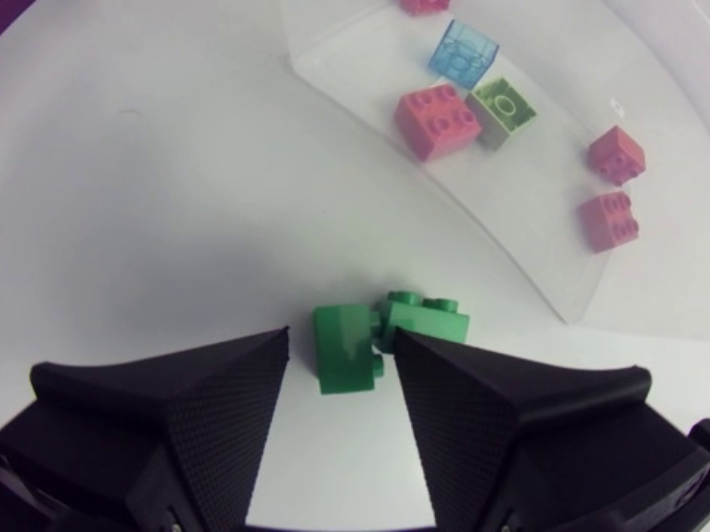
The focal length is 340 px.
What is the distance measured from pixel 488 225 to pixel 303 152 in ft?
0.33

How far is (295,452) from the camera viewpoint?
13.4cm

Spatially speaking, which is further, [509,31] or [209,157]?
[509,31]

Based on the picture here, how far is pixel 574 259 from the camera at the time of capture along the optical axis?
0.17 m

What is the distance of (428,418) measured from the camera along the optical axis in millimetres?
91

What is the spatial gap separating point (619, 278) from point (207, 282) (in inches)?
9.65

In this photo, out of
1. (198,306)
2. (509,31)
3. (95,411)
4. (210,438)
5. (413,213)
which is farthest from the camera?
(509,31)

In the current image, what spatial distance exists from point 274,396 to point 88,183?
15.3 centimetres

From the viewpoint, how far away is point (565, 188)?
17.7 cm

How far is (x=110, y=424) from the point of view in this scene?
0.149ft

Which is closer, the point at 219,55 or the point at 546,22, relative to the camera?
the point at 219,55

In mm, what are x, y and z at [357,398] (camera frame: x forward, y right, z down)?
(142, 1, 59)

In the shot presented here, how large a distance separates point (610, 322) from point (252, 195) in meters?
0.22

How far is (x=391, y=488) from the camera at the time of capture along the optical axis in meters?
0.14

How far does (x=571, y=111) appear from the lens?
0.633ft

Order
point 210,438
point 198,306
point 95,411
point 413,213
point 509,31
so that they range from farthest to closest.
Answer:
point 509,31, point 413,213, point 198,306, point 210,438, point 95,411

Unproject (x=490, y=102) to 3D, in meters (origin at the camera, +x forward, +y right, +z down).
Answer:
(0.155, 0.074, -0.087)

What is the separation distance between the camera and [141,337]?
133mm

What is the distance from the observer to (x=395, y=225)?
158mm

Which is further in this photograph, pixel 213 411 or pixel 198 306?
pixel 198 306

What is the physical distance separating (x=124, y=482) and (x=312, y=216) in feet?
0.43

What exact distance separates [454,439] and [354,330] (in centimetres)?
5.4

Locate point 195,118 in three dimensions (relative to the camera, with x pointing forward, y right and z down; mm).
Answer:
(155, -86, -79)
